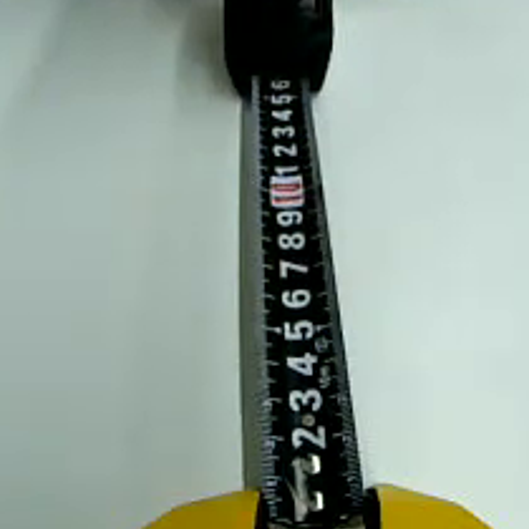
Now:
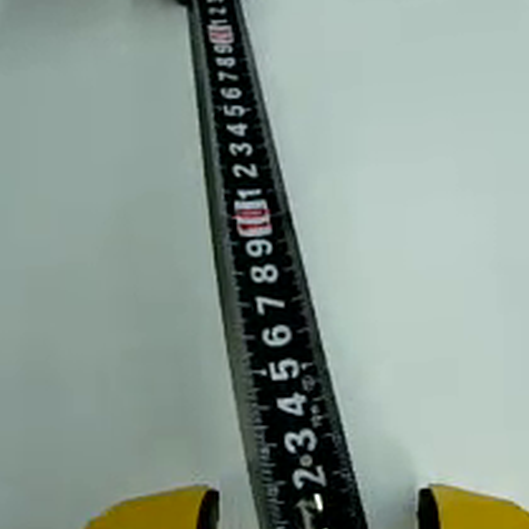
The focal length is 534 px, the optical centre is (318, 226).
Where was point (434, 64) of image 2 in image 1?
[526, 218]
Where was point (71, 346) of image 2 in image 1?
[67, 517]
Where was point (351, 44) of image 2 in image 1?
[434, 179]
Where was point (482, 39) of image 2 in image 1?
out of view
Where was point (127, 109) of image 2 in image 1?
[161, 221]
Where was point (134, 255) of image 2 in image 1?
[153, 421]
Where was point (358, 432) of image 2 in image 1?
out of view
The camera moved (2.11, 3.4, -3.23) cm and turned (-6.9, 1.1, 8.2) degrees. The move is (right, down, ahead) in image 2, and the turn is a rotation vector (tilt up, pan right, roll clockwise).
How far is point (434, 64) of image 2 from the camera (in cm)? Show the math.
In image 1: (526, 218)
Lens distortion: too large to triangulate
Depth by eye ≈ 22.2 cm
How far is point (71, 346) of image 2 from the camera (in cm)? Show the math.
In image 1: (67, 517)
Lens distortion: too large to triangulate
Depth by eye ≈ 15.7 cm
